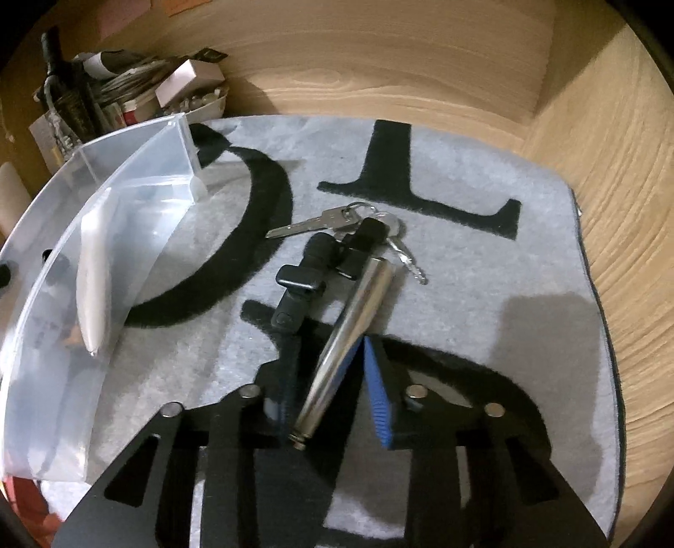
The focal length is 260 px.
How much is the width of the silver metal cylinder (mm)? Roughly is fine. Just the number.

13

